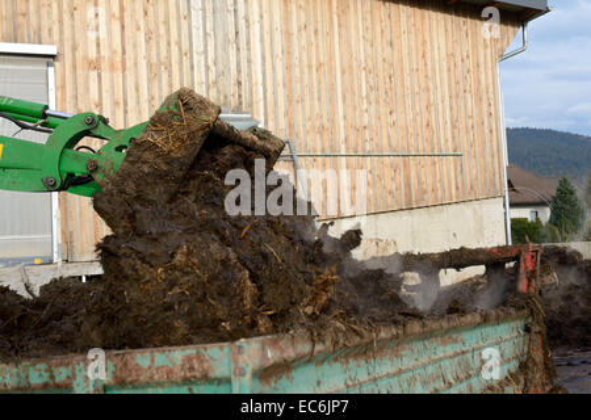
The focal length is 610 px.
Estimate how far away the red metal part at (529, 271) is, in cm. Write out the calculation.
Edge pixels: (530, 243), (527, 293)
Real span ≈ 37.7 cm
Span in the image = √((530 - 527)² + (293 - 243)²) = 50 px
Depth = focal length × real span / span in the image = 610 × 37.7 / 50 = 459.9 cm
